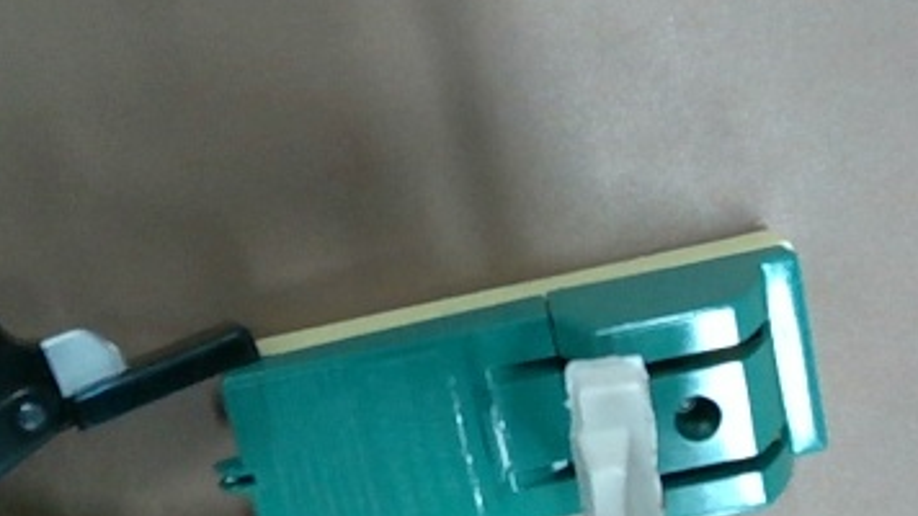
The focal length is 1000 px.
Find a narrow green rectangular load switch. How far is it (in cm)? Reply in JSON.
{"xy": [413, 426], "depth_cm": 20.0}
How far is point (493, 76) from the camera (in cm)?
22.0
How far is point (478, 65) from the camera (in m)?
0.220
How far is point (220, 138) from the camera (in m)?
0.220
